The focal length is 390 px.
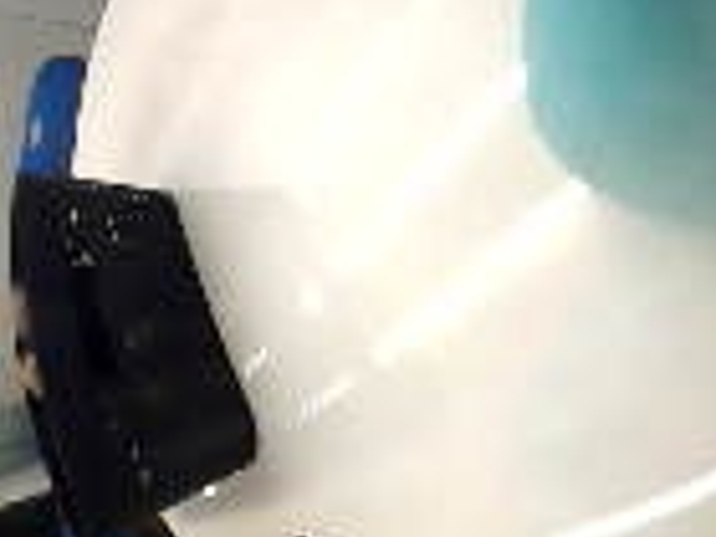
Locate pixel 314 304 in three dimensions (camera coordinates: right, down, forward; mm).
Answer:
(-25, 20, 222)

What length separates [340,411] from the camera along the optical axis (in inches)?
8.41

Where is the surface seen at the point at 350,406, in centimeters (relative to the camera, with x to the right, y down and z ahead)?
(-0.5, 7.7, 20.8)

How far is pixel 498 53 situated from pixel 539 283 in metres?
0.098

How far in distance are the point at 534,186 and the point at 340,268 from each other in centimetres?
10.9

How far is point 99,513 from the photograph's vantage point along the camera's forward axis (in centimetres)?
16.2

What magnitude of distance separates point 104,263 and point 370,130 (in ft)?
0.673

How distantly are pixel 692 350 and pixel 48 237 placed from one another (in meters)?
0.349

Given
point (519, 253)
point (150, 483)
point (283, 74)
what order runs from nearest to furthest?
point (519, 253)
point (150, 483)
point (283, 74)

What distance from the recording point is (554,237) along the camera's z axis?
133 millimetres

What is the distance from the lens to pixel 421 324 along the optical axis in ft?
0.572

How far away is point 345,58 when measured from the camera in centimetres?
19.8

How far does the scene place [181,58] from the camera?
0.329 meters

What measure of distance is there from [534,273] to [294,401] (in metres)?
0.172

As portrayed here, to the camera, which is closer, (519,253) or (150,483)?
(519,253)

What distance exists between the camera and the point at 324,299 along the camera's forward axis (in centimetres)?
21.6

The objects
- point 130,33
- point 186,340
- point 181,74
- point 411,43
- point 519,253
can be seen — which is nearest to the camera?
point 519,253

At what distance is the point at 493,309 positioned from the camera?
0.151m

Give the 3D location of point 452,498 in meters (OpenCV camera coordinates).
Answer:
(0.045, 0.114, 0.166)

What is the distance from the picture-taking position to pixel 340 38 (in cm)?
20.0

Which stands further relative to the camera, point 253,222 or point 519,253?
point 253,222

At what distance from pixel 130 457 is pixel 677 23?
0.991ft

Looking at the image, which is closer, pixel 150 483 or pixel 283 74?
pixel 150 483
